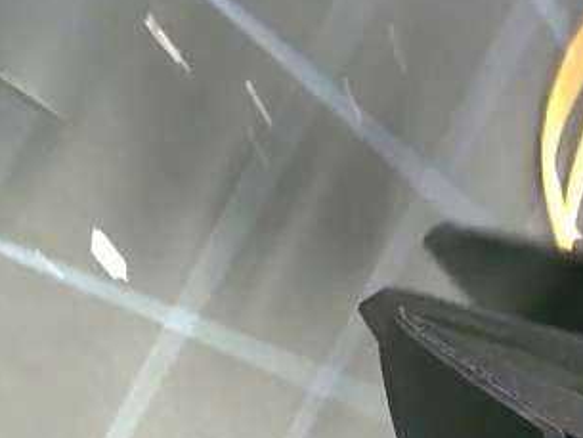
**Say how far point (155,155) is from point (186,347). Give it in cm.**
My estimate is 8.3 cm.

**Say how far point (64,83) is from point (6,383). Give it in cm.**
My estimate is 10.4 cm.

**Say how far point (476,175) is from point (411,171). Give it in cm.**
My estimate is 5.2 cm.

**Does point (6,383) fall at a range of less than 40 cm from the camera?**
yes

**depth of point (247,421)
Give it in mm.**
I'd say 337 mm.

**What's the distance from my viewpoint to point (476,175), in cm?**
39.9 cm or so.

